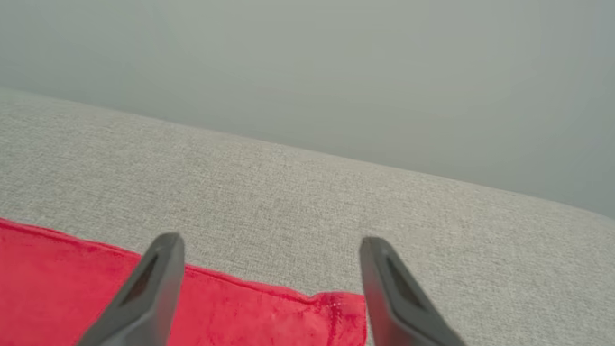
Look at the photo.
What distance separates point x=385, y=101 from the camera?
56.6 centimeters
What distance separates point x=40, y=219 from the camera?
22.7 centimeters
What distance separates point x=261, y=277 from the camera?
22.9 centimeters
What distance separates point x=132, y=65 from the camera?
57.6 centimeters
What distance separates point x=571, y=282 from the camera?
29.1 centimeters
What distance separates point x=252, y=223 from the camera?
26.6 centimeters
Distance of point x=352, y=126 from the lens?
58.9 centimeters
